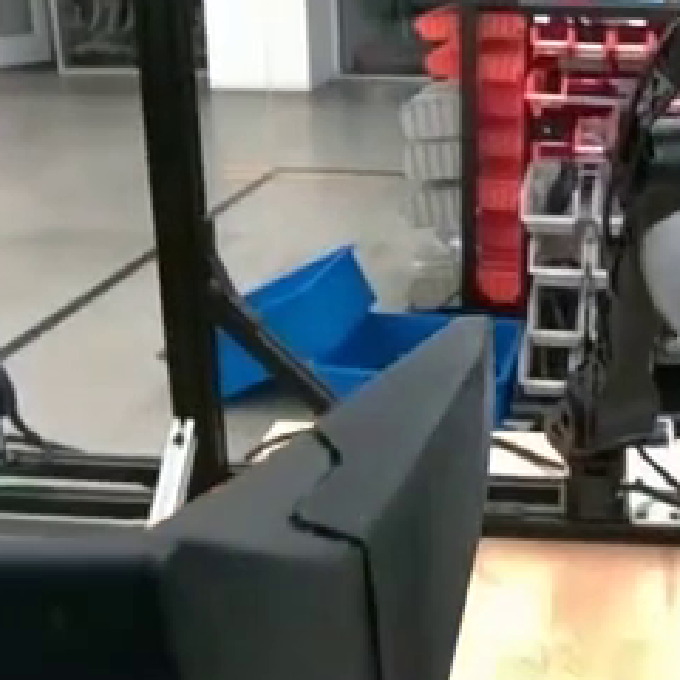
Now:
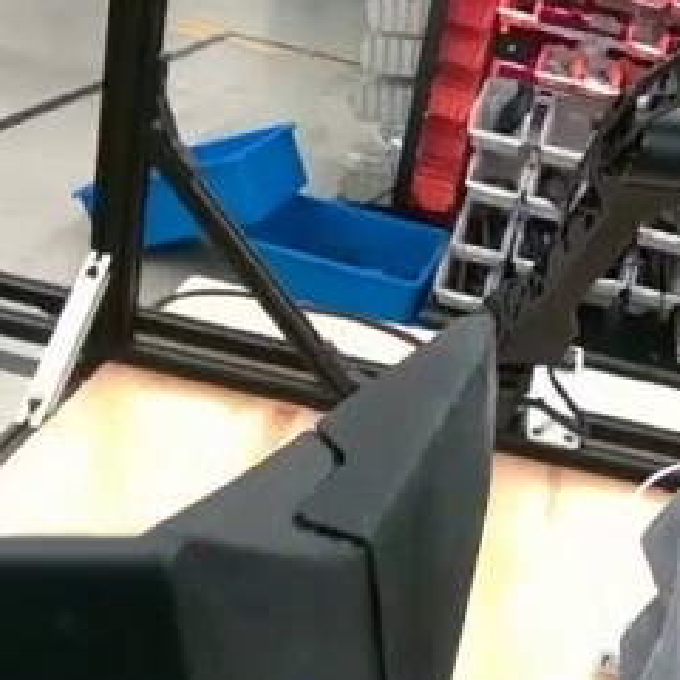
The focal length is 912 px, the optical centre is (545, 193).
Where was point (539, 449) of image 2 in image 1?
[647, 532]
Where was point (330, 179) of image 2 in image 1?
[397, 292]
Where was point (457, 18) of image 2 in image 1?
[489, 111]
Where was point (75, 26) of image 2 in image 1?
[130, 195]
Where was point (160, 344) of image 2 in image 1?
hidden
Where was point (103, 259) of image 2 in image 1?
[187, 424]
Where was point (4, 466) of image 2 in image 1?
hidden
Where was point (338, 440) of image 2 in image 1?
on the gripper
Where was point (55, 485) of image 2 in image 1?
hidden
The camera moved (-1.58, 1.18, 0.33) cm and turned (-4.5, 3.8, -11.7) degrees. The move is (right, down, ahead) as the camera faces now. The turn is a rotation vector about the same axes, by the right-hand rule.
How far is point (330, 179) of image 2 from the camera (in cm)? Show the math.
Same point in image 1: (397, 292)
Lens distortion: small
With the camera's turn undone = (397, 292) rotated by (4.5, -3.8, 11.7) degrees = (325, 183)
Disparity in x = 325 − 330 = -5 px, too small to triangulate
Depth ≈ 326.6 cm
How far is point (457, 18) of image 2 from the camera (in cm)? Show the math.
Same point in image 1: (489, 111)
Lens distortion: small
With the camera's turn undone = (489, 111) rotated by (4.5, -3.8, 11.7) degrees = (453, 22)
Disparity in x = 453 − 457 = -4 px, too small to triangulate
Depth ≈ 272.7 cm
